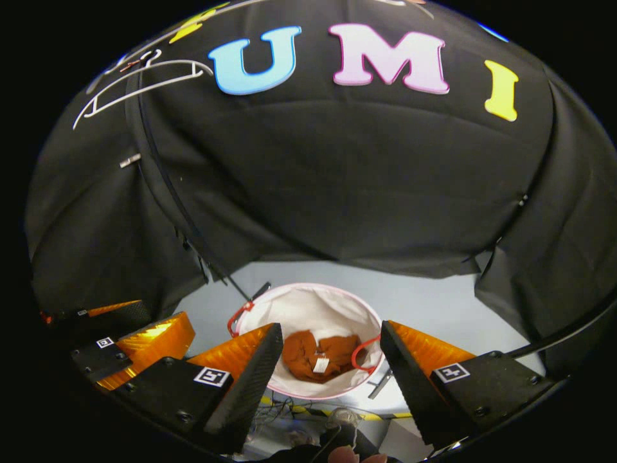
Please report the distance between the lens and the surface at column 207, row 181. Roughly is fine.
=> Approximately 74 centimeters.
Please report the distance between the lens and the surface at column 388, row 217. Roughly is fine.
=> Approximately 71 centimeters.
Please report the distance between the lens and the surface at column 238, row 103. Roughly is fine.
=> Approximately 49 centimeters.
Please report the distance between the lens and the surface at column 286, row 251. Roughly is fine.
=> Approximately 102 centimeters.
